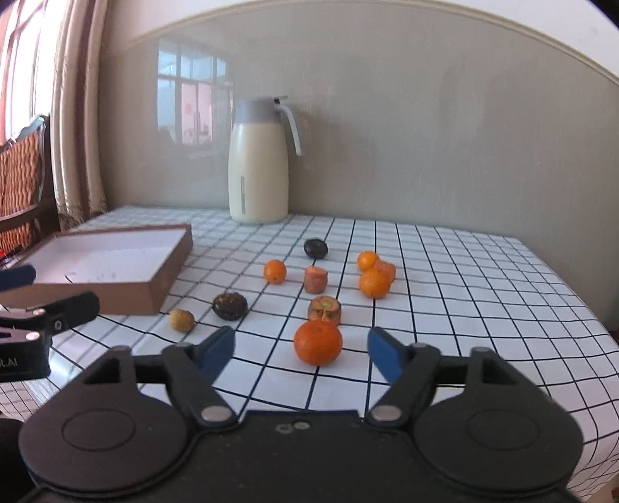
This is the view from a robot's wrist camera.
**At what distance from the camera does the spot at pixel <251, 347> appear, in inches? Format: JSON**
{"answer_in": 10.7}

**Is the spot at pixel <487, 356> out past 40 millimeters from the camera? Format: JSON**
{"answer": true}

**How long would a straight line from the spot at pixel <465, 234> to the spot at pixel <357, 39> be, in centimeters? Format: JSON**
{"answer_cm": 51.1}

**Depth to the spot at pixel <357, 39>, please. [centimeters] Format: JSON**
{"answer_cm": 49.5}

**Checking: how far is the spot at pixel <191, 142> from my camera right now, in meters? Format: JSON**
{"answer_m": 0.680}

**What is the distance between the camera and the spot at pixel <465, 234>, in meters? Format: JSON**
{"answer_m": 0.584}

